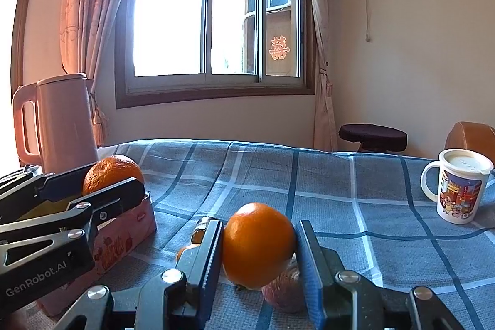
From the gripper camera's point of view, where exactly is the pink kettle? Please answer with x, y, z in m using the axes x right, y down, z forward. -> (-0.377, -0.073, 0.388)
